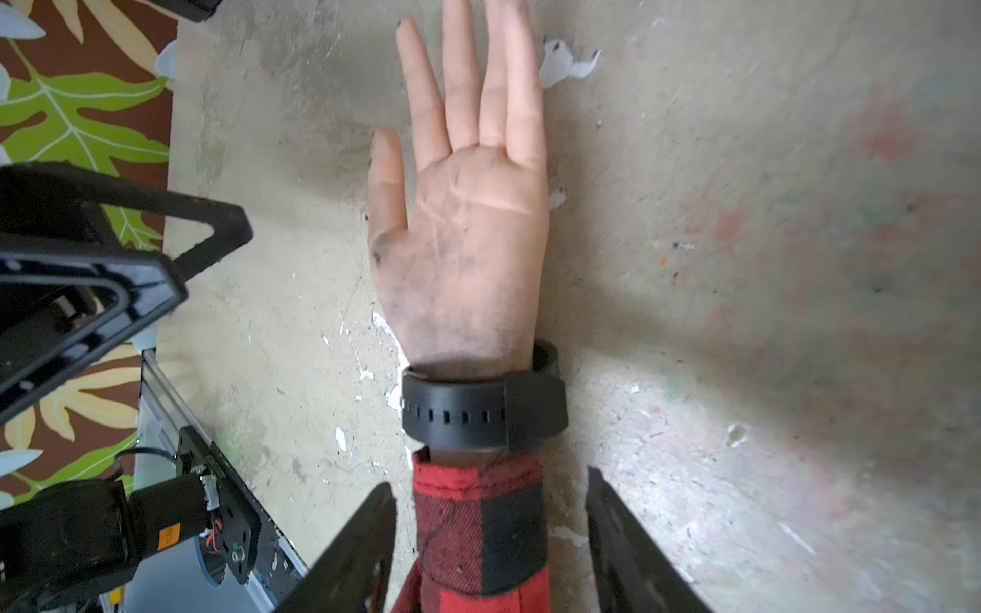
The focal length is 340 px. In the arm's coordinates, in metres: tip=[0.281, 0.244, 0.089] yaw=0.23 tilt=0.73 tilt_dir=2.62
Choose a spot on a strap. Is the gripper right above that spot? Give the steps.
Strap: pixel (479, 415)
Spot straight below the gripper: (584, 422)
Offset right in the image ≈ -0.016 m
Offset up in the image ≈ 0.015 m
Image right, in the arm's axes = (cos(yaw), sin(yaw)) = (cos(0.23), sin(0.23)) = (0.974, 0.228)
Image up, in the arm's axes = (-sin(yaw), cos(yaw)) = (-0.228, 0.974)
Move = offset right * image right + offset up * image up = -0.016 * (0.974, 0.228) + 0.015 * (-0.228, 0.974) = (-0.019, 0.011) m
New position = tip + move = (0.281, 0.244) + (-0.019, 0.011) = (0.262, 0.255) m
Distance to move = sqrt((-0.019)^2 + 0.011^2) = 0.022 m
Lined up (within 0.02 m)? 0.022 >= 0.02, so no
